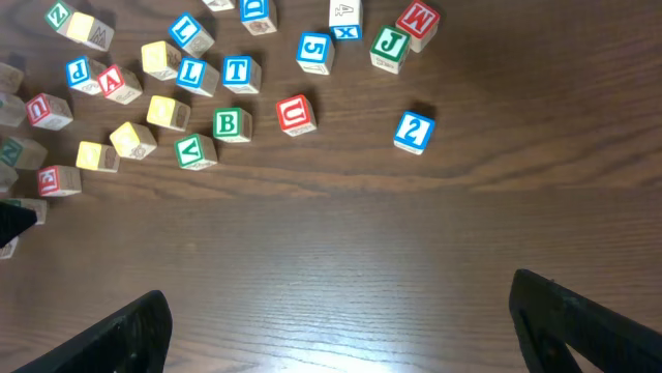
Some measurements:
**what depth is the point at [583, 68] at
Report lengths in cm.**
approx. 31.1cm

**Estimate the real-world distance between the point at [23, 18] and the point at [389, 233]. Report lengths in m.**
approx. 0.554m

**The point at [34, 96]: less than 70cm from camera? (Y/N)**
Y

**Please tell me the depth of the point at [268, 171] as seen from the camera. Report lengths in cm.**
approx. 36.6cm

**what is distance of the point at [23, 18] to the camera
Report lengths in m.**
approx. 0.447m

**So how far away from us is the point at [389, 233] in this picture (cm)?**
approx. 33.7cm

